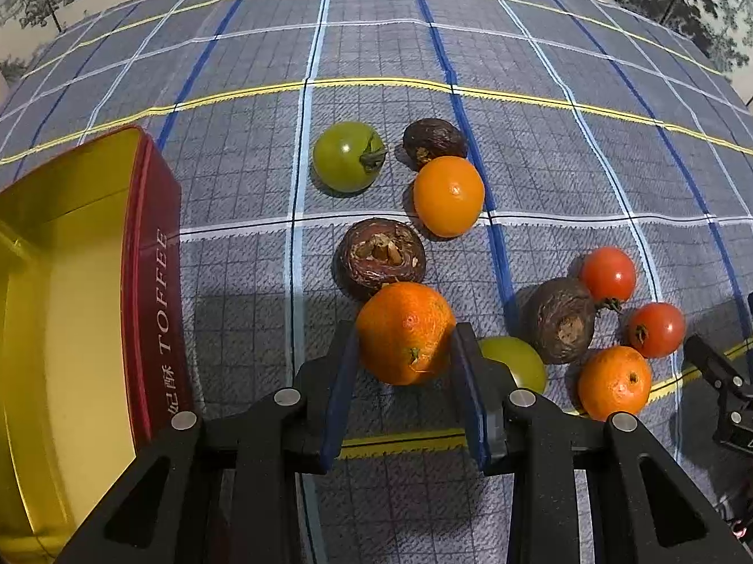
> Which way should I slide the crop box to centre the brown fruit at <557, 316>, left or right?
right
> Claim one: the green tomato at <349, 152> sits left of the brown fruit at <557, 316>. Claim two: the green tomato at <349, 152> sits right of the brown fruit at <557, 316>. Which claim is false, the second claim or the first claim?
the second claim
